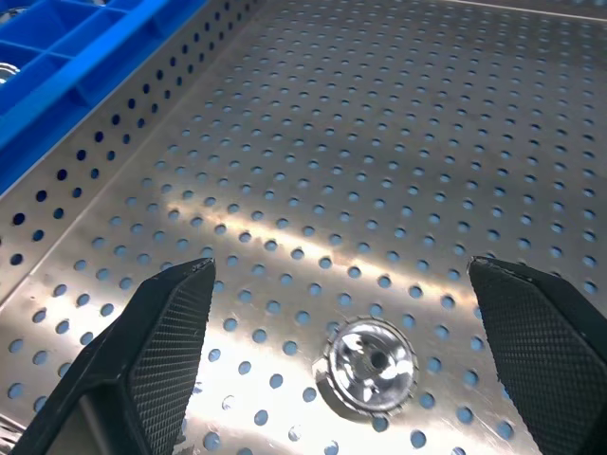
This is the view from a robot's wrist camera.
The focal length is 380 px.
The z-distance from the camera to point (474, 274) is four inches.
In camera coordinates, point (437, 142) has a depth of ten inches.
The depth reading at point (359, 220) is nine inches.
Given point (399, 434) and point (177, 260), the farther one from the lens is point (177, 260).
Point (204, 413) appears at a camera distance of six inches.
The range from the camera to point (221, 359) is seven inches.
